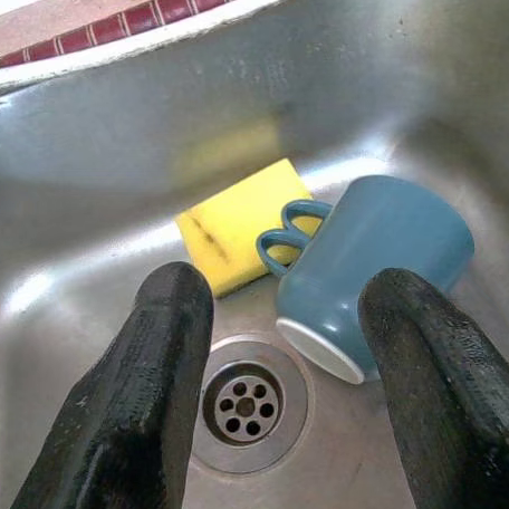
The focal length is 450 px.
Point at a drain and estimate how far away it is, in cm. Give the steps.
Position in the image: (255, 395)
Opposite edges: (242, 472), (264, 342)
Span in pixels = √((264 − 242)² + (472 − 342)²) = 132 px
Actual span ≈ 7.9 cm
Depth = focal length × actual span / span in pixels = 450 × 7.9 / 132 = 26.9 cm
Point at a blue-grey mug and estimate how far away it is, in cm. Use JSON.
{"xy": [389, 222], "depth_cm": 22.6}
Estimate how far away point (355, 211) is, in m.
0.238
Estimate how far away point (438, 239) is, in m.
0.222
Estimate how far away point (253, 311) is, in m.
0.308
